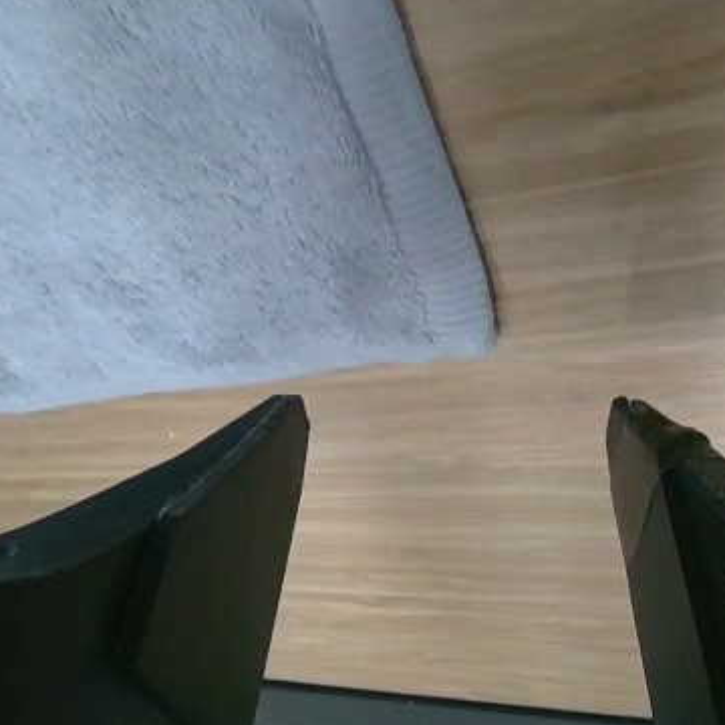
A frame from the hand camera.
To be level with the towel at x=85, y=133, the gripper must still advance 6.0 cm.
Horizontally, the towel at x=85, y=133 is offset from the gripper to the left.
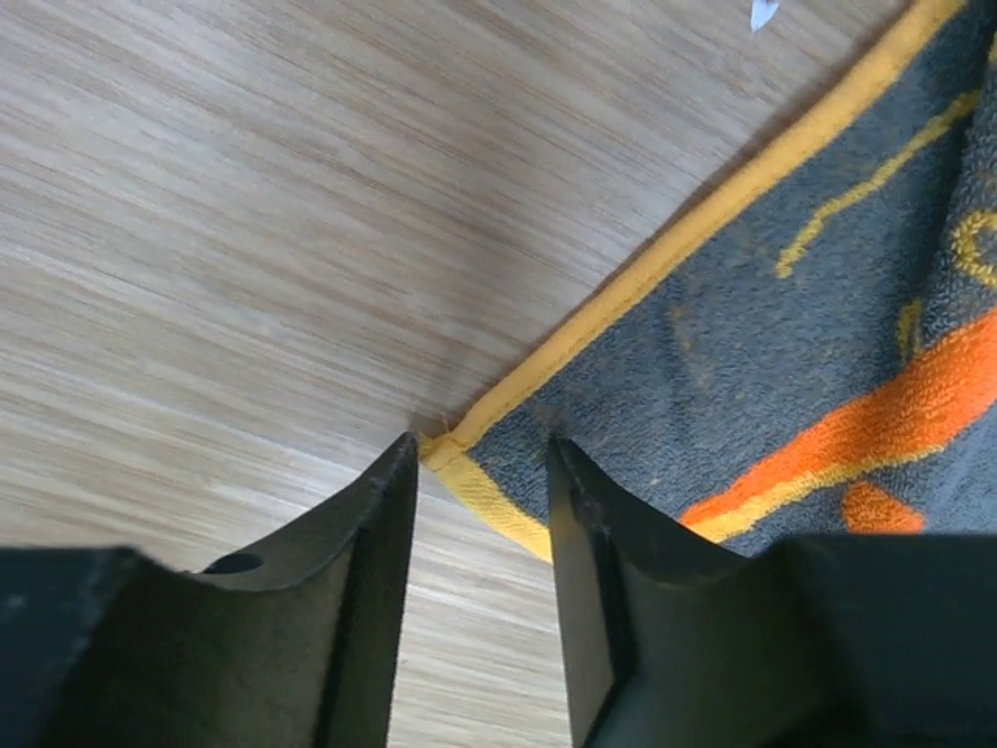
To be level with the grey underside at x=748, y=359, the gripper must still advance 1.1 cm.
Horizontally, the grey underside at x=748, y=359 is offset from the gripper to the right.
